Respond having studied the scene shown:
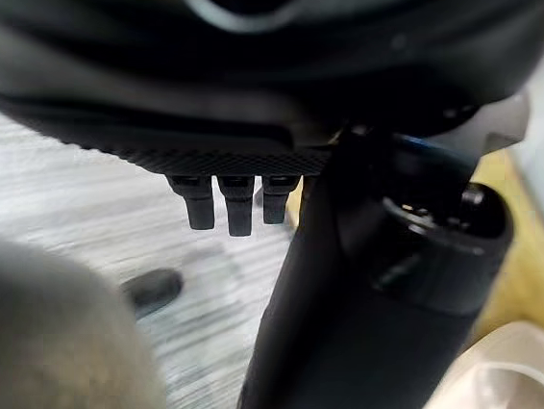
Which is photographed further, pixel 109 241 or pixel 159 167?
pixel 109 241

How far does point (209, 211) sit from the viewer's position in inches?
5.90

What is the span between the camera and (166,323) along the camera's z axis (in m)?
0.523

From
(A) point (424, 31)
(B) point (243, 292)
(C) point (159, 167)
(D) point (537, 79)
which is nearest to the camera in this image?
(A) point (424, 31)

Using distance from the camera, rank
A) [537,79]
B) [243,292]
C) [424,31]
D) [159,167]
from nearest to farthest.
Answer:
1. [424,31]
2. [159,167]
3. [537,79]
4. [243,292]

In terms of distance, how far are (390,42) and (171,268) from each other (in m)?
0.549

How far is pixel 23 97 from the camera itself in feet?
0.179

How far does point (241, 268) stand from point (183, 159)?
52.3 centimetres

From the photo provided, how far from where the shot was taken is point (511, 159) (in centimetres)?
44.0

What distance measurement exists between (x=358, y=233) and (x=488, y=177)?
48.5 centimetres

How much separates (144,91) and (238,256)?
0.542 meters

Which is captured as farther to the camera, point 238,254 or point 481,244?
point 238,254

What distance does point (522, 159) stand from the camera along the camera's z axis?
434mm

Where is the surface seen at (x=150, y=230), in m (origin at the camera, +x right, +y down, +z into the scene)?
(-0.222, 0.048, 0.532)

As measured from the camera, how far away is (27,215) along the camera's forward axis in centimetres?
47.6

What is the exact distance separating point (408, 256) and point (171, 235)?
0.539m

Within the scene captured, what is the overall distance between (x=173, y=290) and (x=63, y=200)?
24.0 cm

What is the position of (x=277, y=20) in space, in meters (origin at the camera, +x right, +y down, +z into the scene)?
(0.001, -0.029, 0.047)

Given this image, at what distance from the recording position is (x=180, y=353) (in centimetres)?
52.5

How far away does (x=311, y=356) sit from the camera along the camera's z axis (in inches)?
2.42

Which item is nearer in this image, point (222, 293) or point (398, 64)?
point (398, 64)

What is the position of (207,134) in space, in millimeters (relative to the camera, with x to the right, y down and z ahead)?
(-14, -15, 64)

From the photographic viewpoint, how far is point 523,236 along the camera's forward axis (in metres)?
0.423
